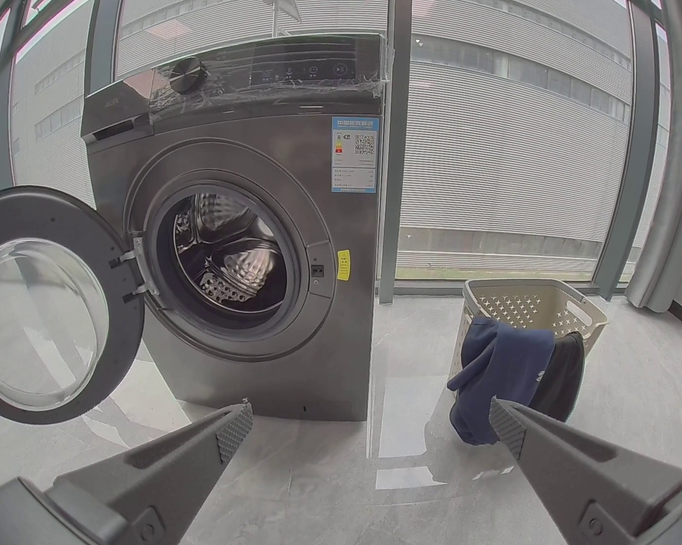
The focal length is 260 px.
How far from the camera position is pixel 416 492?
1.495 ft

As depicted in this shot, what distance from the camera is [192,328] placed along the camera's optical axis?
0.540 metres

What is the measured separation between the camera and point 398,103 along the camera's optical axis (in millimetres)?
838

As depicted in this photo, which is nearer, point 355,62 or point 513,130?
point 355,62

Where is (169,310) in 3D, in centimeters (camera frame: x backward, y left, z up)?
(-52.5, 39.4, -8.4)

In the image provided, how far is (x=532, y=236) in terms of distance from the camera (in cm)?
118.3

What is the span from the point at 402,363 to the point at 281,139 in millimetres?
783

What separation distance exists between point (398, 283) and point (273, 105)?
107.3cm

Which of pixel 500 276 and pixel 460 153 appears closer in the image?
pixel 460 153

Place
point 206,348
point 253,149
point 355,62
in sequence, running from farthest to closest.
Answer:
point 206,348 → point 253,149 → point 355,62

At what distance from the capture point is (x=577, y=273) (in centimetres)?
126.0

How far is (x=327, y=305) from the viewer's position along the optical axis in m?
0.473

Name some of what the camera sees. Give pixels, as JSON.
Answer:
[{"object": "drum", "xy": [222, 259]}]

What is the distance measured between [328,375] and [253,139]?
1.597 ft

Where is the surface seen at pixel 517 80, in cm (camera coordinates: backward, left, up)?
(-84.6, -79.4, 90.8)

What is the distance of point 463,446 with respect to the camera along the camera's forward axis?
1.792 ft

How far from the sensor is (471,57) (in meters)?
0.832

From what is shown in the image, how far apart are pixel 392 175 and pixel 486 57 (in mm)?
744
